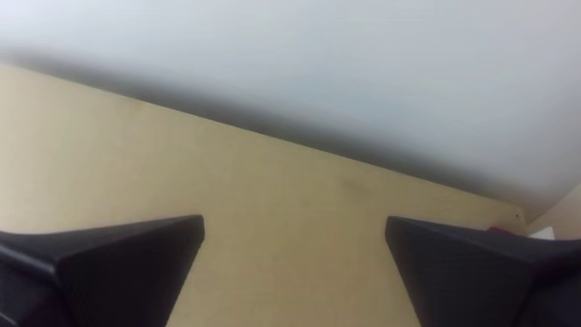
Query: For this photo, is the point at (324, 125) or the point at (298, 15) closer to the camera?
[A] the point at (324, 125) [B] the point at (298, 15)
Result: B
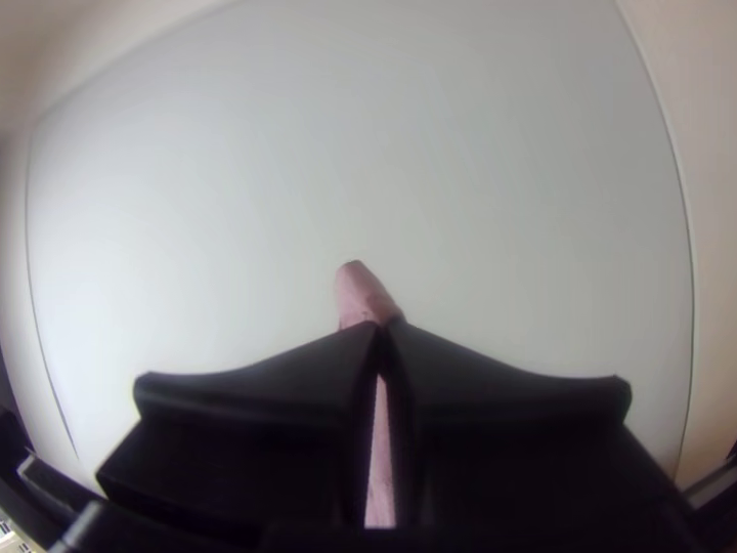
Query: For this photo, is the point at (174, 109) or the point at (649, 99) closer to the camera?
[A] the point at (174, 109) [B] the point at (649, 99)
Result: B
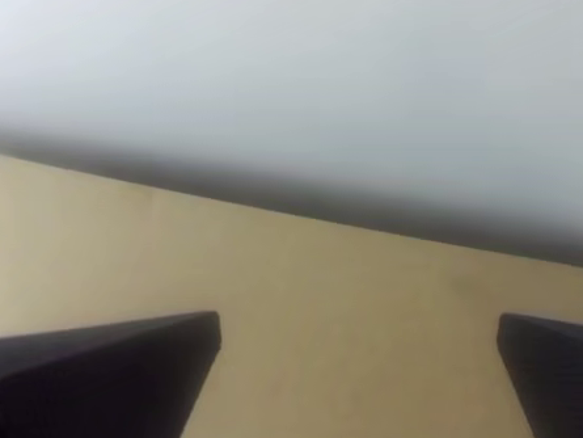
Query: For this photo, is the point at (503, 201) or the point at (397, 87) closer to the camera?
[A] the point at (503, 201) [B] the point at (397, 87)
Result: B
